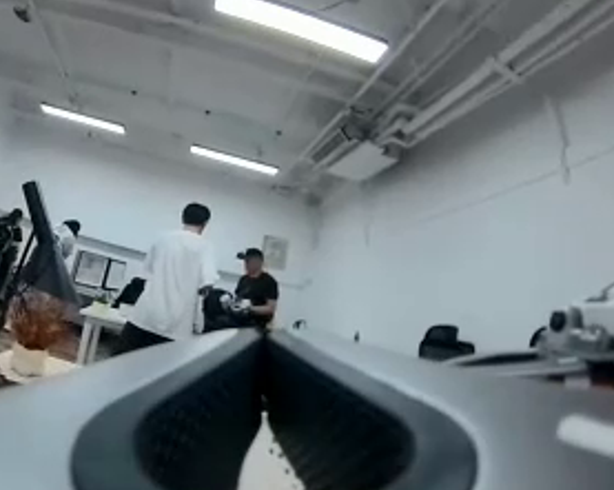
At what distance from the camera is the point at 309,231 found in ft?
18.853

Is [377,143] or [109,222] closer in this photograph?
[377,143]

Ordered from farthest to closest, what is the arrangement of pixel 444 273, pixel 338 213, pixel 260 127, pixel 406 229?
pixel 338 213 → pixel 260 127 → pixel 406 229 → pixel 444 273

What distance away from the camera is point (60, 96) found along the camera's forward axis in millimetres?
3857

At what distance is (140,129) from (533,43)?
5.042 meters

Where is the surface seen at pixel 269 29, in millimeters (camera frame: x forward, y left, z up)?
(2736, 312, 2037)

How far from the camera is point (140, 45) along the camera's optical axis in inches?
114.38

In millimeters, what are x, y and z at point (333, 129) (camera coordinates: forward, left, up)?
(3902, -349, 1378)

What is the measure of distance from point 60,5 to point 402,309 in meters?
4.735

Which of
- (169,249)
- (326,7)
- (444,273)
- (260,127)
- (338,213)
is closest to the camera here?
(169,249)

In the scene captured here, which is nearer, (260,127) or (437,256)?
(437,256)

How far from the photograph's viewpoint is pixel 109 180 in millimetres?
4568

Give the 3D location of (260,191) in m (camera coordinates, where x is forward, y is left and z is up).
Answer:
(5.475, 0.765, 0.872)

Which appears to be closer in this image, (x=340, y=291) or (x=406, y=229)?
(x=406, y=229)

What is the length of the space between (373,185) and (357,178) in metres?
0.245

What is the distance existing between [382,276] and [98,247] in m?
3.989

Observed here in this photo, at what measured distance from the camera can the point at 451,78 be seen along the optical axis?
2986mm

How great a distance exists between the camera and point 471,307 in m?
2.729

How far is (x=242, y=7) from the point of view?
1.693m

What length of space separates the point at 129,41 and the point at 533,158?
4.023 metres

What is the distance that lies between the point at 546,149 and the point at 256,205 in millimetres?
4151

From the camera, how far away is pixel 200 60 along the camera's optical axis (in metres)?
3.136

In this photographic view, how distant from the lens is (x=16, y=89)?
11.808 ft
